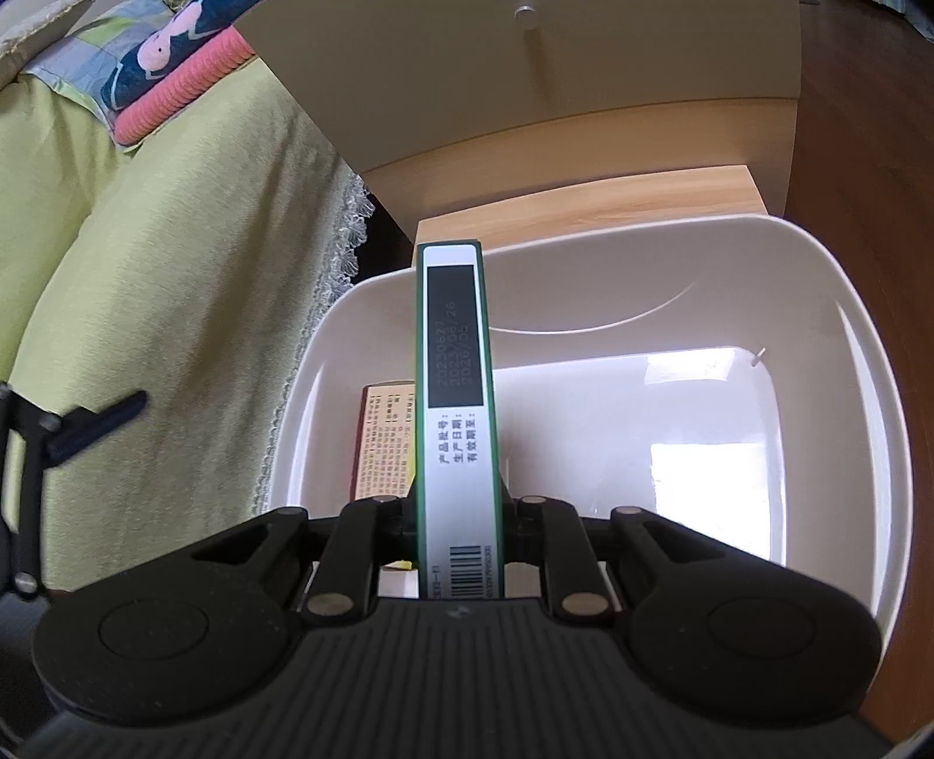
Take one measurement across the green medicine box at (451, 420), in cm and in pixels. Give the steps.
Physical size ≈ 1.7 cm
Endpoints: (416, 422), (494, 418)
Apparent size = √((494 − 416)² + (422 − 418)²) = 78 px
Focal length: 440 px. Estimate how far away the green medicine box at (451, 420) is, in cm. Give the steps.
Depth = focal length × physical size / apparent size = 440 × 1.7 / 78 = 9.6 cm
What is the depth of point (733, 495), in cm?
20.5
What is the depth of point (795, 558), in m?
0.169
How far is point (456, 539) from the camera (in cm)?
8.6
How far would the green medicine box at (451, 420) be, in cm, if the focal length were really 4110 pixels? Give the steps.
Depth = focal length × physical size / apparent size = 4110 × 1.7 / 78 = 89.6 cm
